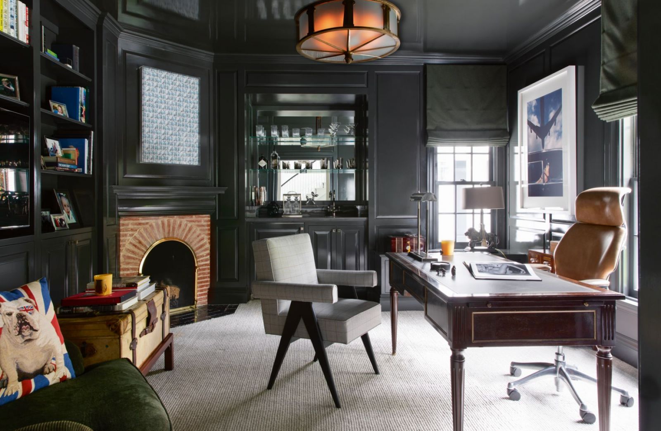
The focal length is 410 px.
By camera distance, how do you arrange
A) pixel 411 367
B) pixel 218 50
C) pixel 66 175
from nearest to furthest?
1. pixel 411 367
2. pixel 66 175
3. pixel 218 50

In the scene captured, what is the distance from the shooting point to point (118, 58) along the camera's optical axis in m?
4.39

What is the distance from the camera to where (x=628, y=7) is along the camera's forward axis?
311 centimetres

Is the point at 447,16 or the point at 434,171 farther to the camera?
the point at 434,171

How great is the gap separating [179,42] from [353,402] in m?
4.34

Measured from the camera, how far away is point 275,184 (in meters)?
5.72

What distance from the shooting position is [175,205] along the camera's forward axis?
4812 mm

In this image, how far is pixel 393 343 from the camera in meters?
3.41

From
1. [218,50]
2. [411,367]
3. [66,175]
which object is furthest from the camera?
[218,50]

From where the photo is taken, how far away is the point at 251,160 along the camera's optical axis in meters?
5.55

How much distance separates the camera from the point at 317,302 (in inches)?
108

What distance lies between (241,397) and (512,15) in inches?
170

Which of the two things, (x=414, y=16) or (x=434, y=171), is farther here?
(x=434, y=171)

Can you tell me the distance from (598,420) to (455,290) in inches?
44.7

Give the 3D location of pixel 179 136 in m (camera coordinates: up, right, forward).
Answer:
(0.94, -1.79, 4.88)

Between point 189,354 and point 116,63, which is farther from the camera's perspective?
point 116,63

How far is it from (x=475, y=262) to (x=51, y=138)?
12.2 ft

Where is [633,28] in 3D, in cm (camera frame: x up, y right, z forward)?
(138, 225, 304)

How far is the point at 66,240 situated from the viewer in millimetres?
3389

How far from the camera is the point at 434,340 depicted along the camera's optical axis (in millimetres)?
3801

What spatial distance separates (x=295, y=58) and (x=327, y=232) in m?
2.25

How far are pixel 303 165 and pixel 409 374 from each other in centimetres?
340

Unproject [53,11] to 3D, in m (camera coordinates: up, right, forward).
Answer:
(1.72, -2.33, 3.45)
